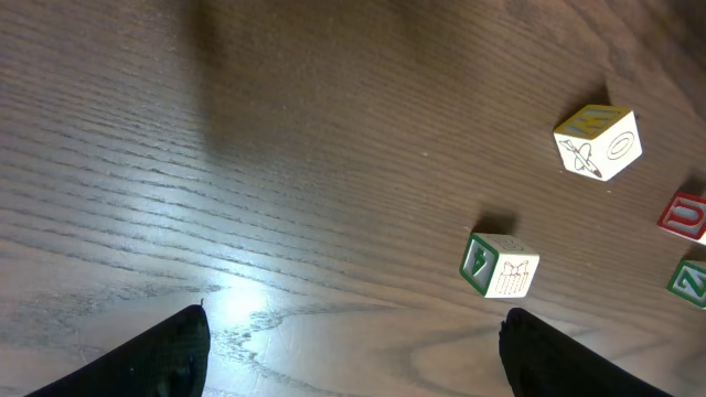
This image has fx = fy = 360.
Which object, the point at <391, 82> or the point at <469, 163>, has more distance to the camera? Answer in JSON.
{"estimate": "point at <469, 163>"}
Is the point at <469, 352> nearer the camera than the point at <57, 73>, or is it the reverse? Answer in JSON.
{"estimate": "point at <57, 73>"}
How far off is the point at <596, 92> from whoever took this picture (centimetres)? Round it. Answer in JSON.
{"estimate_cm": 22}
